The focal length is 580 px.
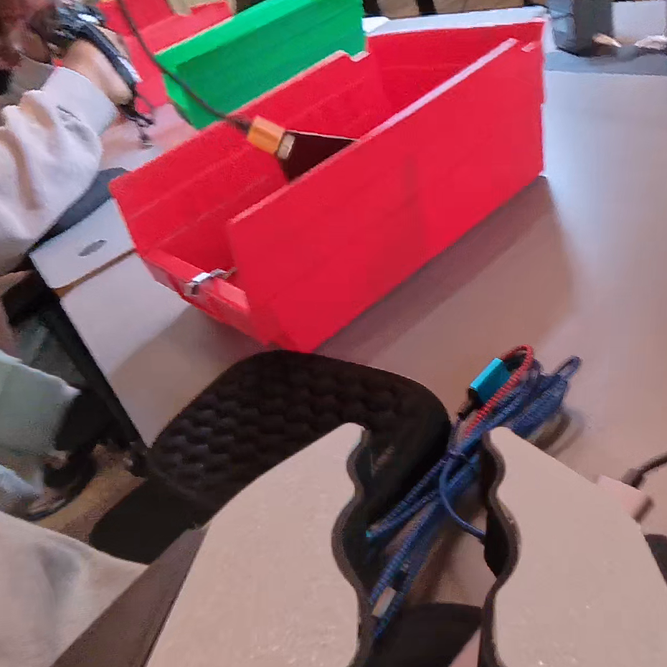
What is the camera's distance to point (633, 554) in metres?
0.078

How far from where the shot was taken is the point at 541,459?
0.106 m

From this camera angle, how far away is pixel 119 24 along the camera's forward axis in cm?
176.3

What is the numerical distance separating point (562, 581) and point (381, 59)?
1.979ft

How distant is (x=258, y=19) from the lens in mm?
1103

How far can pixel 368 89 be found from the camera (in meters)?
0.616

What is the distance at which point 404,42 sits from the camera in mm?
577

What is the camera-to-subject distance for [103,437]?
3.750 feet

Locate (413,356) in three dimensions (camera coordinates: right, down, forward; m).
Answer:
(0.053, 0.019, 0.369)

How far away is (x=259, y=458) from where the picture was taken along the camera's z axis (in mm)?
315

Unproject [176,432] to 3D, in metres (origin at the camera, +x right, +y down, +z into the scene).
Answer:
(-0.092, 0.066, 0.367)

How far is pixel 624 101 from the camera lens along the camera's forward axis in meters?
0.556

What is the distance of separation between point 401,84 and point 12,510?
491 mm

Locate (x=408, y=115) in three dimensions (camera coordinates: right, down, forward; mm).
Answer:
(52, -127, 399)
